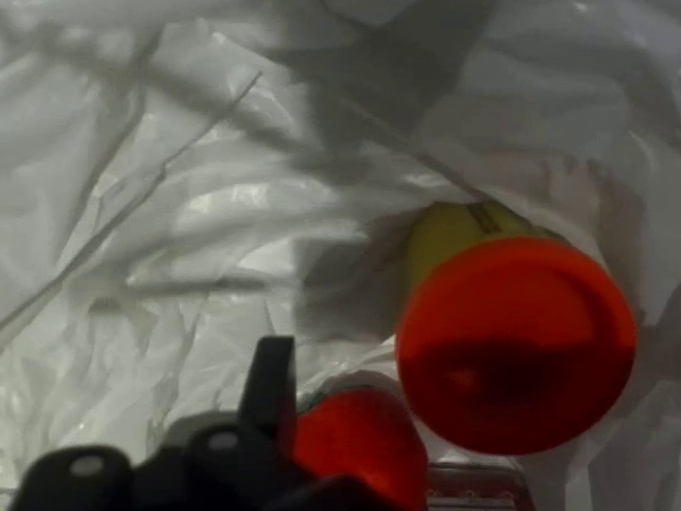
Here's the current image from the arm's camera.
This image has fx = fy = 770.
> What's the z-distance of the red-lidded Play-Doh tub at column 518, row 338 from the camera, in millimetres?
The depth is 162 mm.
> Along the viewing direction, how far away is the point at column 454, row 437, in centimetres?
16.9 cm from the camera.
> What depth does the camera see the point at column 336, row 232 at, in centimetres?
Maybe 20.1 cm.
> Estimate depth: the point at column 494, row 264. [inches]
The point at column 494, row 264 sits about 6.1 in away.
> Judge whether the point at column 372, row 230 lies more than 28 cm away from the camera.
no
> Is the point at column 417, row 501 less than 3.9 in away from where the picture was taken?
no
